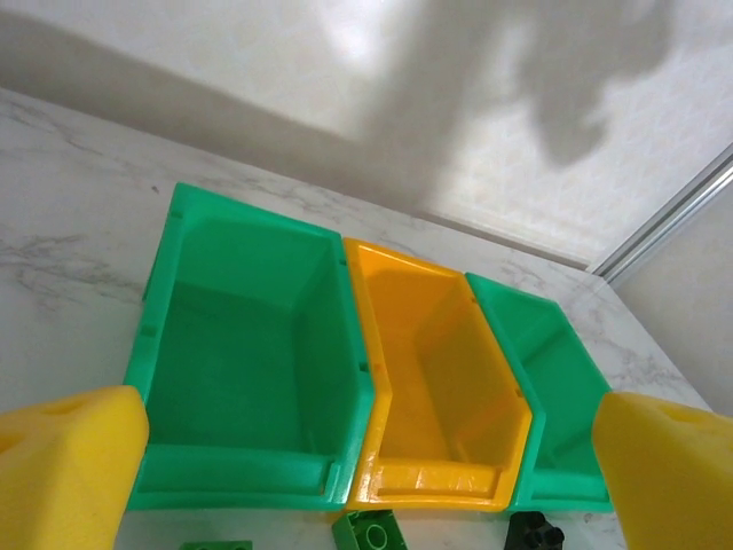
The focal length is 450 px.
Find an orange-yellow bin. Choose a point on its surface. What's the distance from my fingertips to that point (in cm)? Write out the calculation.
Where the fingertips would meet: pixel (369, 412), depth ~ 9.5 cm
Orange-yellow bin: pixel (451, 415), depth ~ 34.7 cm
Ahead = object depth - fingertip depth = 34.7 - 9.5 = 25.2 cm
Right of the fingertips ~ 6.6 cm
Down from the fingertips ~ 8.1 cm
Total distance = sqrt(ahead**2 + right**2 + down**2) = sqrt(25.2**2 + 6.6**2 + 8.1**2) = 27.3 cm
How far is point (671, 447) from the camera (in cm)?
7.2
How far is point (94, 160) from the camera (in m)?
0.380
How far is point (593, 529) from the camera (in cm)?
36.2
